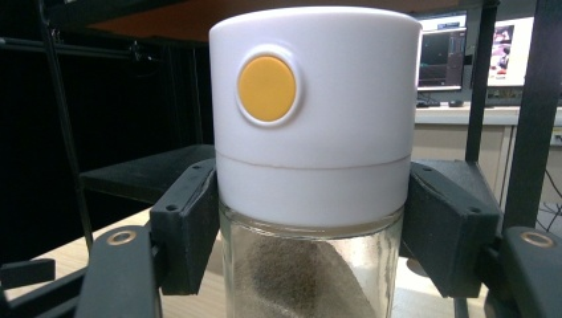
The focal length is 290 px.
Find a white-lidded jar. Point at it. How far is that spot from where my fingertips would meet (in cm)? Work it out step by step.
Where the fingertips would meet: at (303, 176), depth ≈ 11.2 cm
White-lidded jar: at (314, 64), depth ≈ 6.3 cm
Ahead = object depth - fingertip depth = 6.3 - 11.2 = -4.9 cm
Right of the fingertips ≈ -0.1 cm
Down from the fingertips ≈ -2.7 cm
Total distance = √(ahead² + right² + down²) = √((-4.9)² + (-0.1)² + (-2.7)²) = 5.6 cm
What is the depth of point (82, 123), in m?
1.13
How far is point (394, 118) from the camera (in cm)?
7.2
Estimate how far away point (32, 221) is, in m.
1.01
